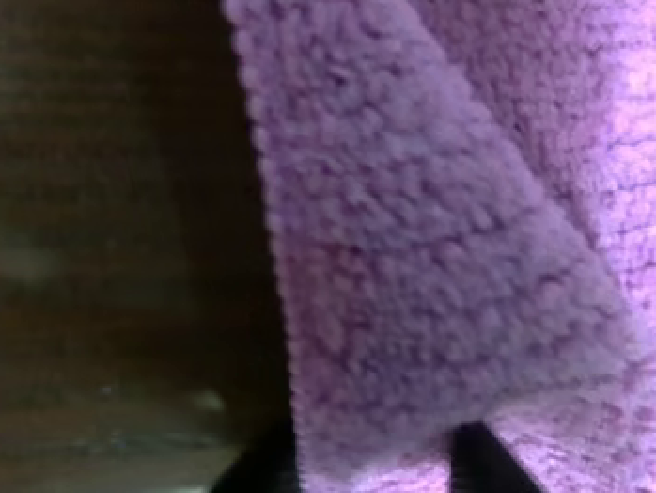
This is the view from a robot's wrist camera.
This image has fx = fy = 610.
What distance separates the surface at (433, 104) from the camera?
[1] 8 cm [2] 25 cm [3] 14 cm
1
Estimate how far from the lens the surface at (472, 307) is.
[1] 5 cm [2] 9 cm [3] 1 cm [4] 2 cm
2
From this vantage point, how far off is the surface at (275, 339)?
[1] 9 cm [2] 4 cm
1
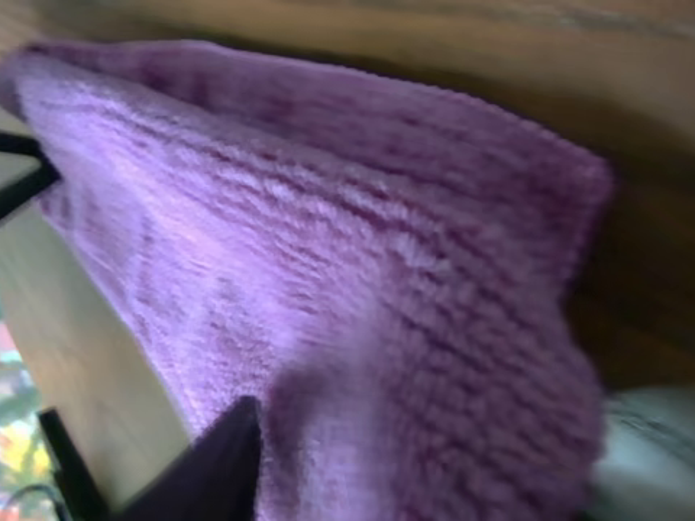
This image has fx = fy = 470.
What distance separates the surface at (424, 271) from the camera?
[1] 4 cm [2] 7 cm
2
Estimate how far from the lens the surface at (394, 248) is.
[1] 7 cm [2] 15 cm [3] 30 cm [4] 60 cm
1
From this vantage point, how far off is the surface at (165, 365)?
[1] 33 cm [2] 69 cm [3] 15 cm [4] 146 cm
3
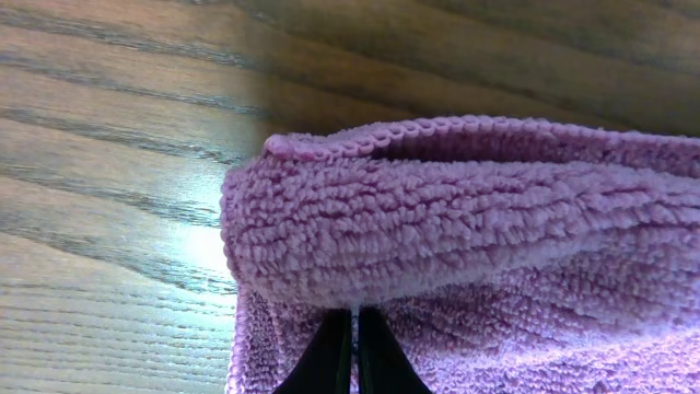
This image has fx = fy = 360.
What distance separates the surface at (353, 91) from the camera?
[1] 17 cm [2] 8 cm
2
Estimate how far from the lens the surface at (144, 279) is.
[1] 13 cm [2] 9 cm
2
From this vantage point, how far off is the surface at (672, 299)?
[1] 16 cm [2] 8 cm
2
